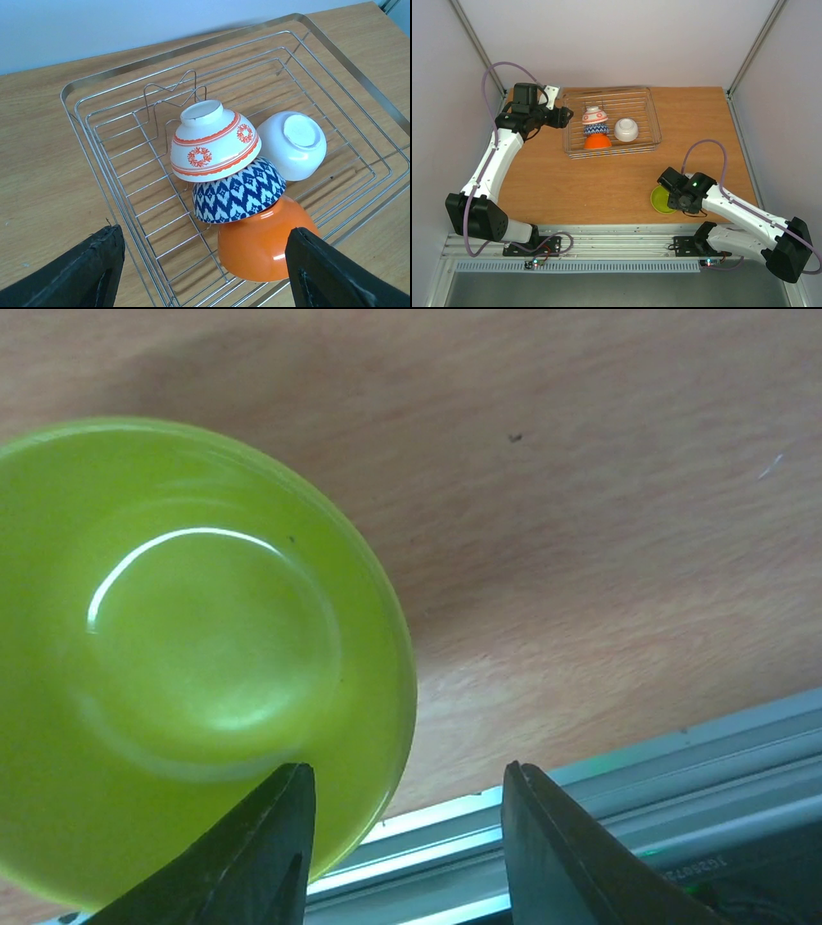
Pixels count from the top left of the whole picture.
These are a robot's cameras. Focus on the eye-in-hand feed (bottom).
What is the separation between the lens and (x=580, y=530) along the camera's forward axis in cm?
15.5

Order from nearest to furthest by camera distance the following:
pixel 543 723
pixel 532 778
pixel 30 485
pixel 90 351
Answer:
pixel 532 778 → pixel 30 485 → pixel 90 351 → pixel 543 723

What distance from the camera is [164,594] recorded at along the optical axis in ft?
0.476

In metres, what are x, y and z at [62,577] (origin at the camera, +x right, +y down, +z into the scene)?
(-0.091, -0.009, 0.131)

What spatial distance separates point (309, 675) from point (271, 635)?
0.016 m

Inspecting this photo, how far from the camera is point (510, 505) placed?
0.498 feet

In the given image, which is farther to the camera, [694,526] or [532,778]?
[694,526]

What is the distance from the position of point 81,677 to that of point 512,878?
126mm

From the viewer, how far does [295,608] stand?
14.7cm

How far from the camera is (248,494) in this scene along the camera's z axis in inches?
4.93

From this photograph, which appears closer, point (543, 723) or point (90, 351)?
point (90, 351)

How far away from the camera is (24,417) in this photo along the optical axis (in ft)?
0.457

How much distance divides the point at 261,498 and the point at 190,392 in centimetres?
4.4

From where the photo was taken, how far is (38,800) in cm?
12.3

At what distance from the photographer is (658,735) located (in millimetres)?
171

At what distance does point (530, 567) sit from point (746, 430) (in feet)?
0.252

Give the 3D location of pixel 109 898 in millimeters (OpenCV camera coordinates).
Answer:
(-72, 69, 120)
